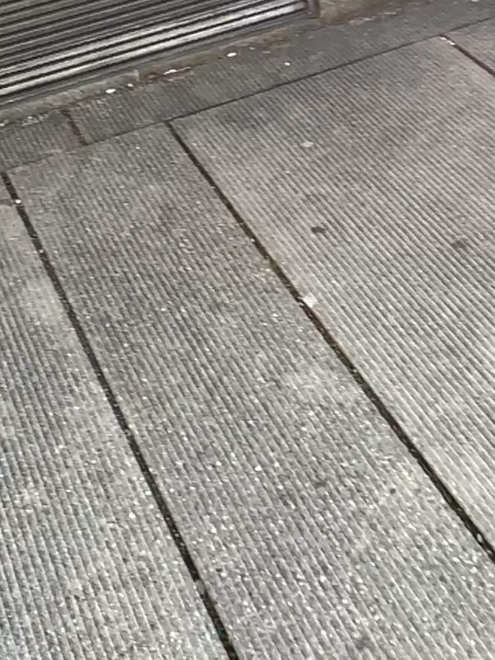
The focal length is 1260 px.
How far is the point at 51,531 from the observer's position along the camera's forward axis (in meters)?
1.99

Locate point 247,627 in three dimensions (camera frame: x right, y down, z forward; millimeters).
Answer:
(1, 417, 1795)

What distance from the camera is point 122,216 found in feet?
8.82

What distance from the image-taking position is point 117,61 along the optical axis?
10.1 feet

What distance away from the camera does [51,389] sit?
2.26 m

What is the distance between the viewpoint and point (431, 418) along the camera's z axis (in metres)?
2.05

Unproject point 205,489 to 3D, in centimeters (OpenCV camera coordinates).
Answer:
(-7, 25, 201)

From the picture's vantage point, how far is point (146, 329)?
7.75 ft

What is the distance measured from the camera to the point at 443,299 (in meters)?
2.29

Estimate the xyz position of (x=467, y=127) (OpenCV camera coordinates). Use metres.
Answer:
(0.49, -0.45, 2.76)

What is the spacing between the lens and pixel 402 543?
187cm

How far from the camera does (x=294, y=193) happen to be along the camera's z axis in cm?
265
